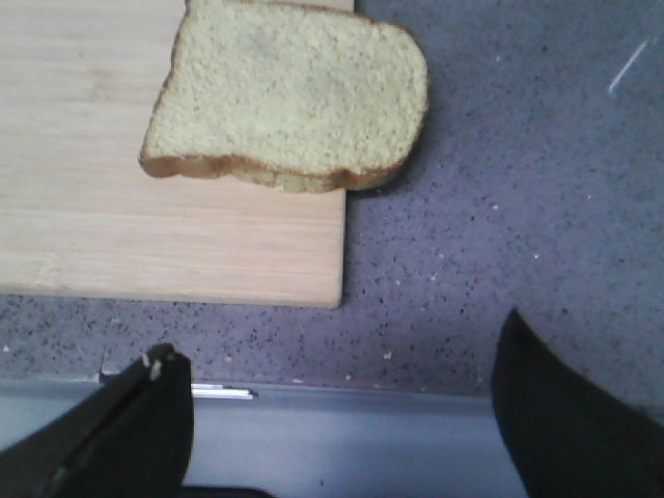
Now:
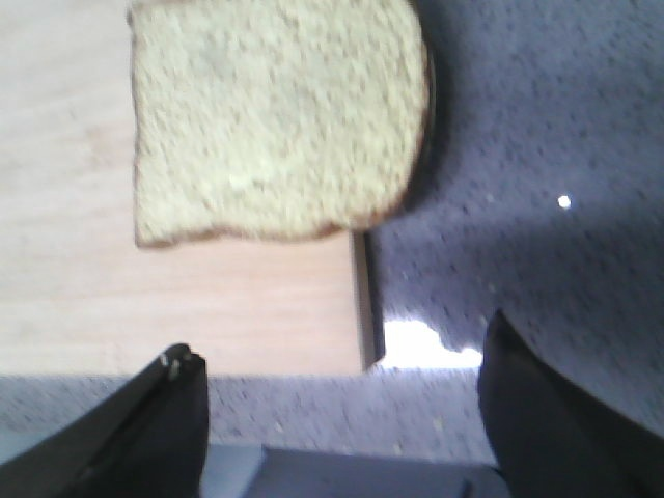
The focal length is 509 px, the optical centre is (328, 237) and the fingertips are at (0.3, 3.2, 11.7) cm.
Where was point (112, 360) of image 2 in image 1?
[49, 272]
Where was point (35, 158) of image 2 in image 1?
[19, 78]
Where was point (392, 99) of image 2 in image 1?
[402, 101]
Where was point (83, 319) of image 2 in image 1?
[26, 228]
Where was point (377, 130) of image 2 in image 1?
[389, 117]
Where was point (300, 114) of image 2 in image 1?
[330, 94]
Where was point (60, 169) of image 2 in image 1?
[48, 93]
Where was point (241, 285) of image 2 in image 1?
[231, 218]
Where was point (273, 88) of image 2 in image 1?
[310, 73]
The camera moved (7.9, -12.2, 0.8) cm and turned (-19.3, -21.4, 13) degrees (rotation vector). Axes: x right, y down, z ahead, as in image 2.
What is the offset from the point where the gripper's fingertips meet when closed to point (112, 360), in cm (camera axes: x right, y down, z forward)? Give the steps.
Match in image 1: (49, 272)
Lens distortion: small
Corrected for the turn = (49, 272) rotated by (19.3, 21.4, -13) degrees = (254, 139)
Parallax in y = 139 − 360 = -221 px
Pixels from centre = 139 − 237 = -98 px
Depth = (focal length × move down − pixels from centre × move ahead) ÷ parallax = (509 × (-12.2) − (-98) × 0.8) ÷ (-221) = (-6209.8 − (-78.4)) ÷ (-221) = -6131.4 ÷ (-221) = 27.7 cm
Right of the camera ≈ -11.6 cm
Down from the camera ≈ 6.6 cm
Offset = (right, down, depth) − fingertips = (-11.6, 6.6, 27.7) − (0.3, 3.2, 11.7) = (-11.9, 3.4, 16.0) cm
Would the fingertips close on that exact spot? no
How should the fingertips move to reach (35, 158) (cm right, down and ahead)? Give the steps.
Match in image 1: (19, 78)
Lens distortion: small
Corrected for the turn = (19, 78) rotated by (19.3, 21.4, -13) degrees = (170, -38)
Parallax in y = -38 − 158 = -196 px
Pixels from centre = -38 − 237 = -275 px
Depth = (focal length × move down − pixels from centre × move ahead) ÷ parallax = (509 × (-12.2) − (-275) × 0.8) ÷ (-196) = (-6209.8 − (-220)) ÷ (-196) = -5989.8 ÷ (-196) = 30.6 cm
Right of the camera ≈ -17.4 cm
Down from the camera ≈ -4.7 cm
Offset = (right, down, depth) − fingertips = (-17.4, -4.7, 30.6) − (0.3, 3.2, 11.7) = (-17.7, -7.9, 18.9) cm
Would the fingertips close on that exact spot? no
